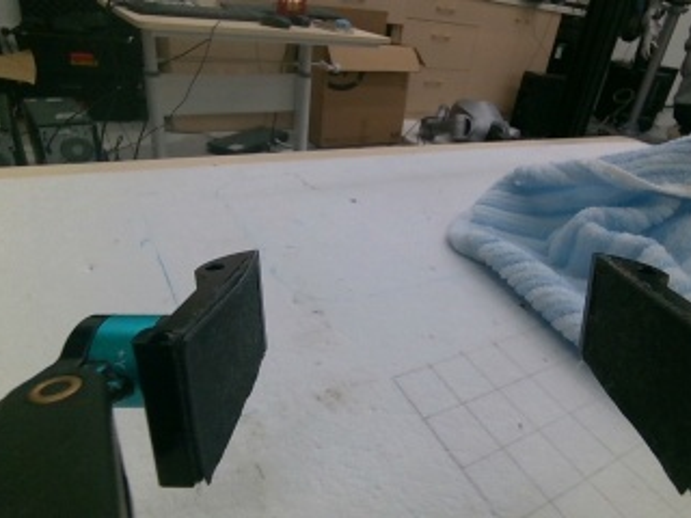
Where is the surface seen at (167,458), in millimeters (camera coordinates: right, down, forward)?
(-26, 30, 71)

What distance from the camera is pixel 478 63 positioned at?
2949mm

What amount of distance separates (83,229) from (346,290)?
0.162 m

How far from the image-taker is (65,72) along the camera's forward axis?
2306mm

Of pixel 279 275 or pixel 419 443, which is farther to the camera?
pixel 279 275

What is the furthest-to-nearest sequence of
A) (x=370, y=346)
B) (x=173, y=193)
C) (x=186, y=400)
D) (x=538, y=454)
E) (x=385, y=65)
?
(x=385, y=65), (x=173, y=193), (x=370, y=346), (x=538, y=454), (x=186, y=400)

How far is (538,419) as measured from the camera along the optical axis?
0.186 meters

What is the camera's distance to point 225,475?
0.516ft

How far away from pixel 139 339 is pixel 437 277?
0.730 feet

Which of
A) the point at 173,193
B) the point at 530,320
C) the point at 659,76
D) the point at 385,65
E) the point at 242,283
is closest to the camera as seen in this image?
the point at 242,283

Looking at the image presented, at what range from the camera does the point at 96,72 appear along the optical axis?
230.5cm

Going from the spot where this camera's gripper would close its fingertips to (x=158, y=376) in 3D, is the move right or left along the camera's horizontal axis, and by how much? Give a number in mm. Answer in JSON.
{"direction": "left", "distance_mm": 44}

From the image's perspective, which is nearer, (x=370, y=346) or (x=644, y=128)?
(x=370, y=346)

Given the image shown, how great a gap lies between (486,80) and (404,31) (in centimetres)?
71.1

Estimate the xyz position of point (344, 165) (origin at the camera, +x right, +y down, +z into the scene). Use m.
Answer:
(0.000, -0.086, 0.429)

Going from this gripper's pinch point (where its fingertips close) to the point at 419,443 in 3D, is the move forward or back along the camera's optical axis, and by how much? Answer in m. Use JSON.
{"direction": "forward", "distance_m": 0.061}

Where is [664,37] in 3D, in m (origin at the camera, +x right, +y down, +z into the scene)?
(2.038, -1.419, 2.842)

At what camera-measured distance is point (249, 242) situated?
0.952 ft

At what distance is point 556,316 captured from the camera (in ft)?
0.777

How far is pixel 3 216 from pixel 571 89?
1595 mm

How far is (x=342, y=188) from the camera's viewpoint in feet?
1.243

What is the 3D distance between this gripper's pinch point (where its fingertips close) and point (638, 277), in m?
0.047

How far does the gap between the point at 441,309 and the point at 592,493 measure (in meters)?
0.111

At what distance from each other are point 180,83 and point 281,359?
69.01 inches

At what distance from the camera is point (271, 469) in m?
0.160

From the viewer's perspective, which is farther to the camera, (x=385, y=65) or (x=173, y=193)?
(x=385, y=65)

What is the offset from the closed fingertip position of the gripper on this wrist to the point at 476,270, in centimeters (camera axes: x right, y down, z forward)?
(6.3, 0.0, 17.3)
